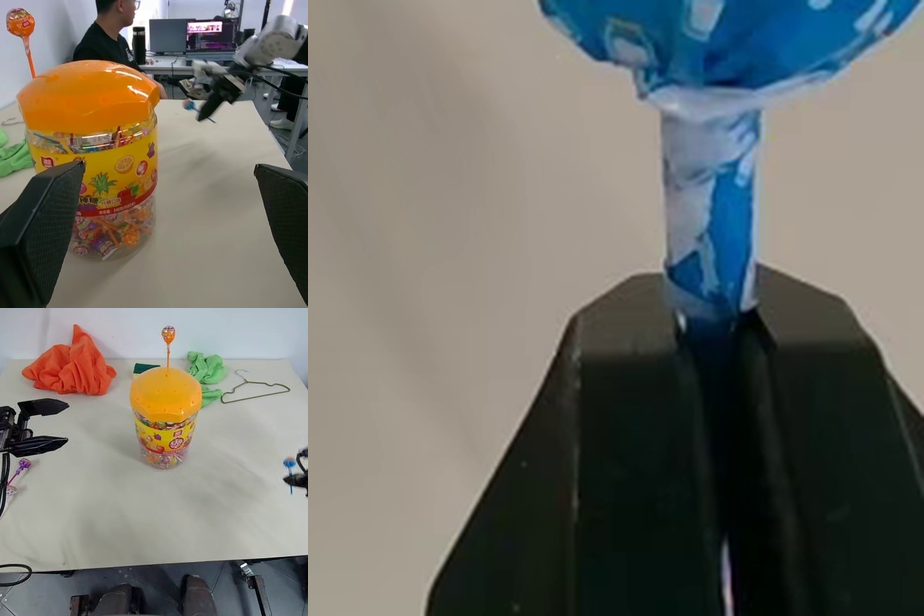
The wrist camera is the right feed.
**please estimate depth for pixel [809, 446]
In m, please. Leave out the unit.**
0.073

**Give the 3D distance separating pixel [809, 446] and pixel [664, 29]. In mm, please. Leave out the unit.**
28

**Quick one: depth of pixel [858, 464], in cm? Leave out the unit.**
7.2

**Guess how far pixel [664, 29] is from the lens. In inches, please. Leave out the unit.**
3.0

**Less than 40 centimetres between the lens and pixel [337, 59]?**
Yes

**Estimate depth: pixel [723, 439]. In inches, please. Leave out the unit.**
3.2

